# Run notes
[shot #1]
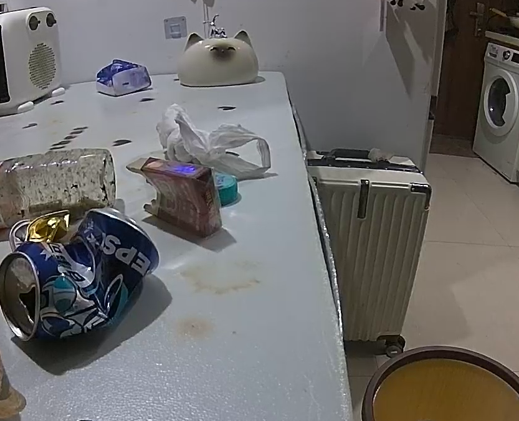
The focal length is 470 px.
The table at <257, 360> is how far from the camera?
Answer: ~248mm
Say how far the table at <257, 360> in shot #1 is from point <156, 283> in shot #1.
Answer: ~107mm
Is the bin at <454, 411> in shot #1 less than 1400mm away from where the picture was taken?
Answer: Yes
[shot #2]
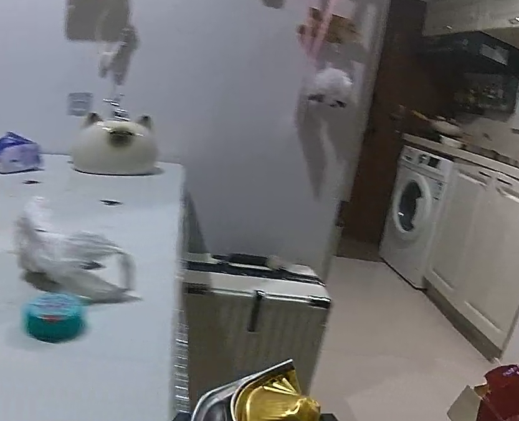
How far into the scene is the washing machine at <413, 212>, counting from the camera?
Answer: ~2822mm
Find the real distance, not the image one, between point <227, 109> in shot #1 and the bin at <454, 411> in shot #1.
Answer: ~606mm
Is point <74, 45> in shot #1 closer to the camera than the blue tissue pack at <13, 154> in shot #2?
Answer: No
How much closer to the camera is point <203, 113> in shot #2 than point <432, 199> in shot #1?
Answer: 1184mm
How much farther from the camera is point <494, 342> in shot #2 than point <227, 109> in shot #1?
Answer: 1118mm
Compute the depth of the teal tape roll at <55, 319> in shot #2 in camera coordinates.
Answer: ~304mm
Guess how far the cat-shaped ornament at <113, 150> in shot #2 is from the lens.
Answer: ~864mm
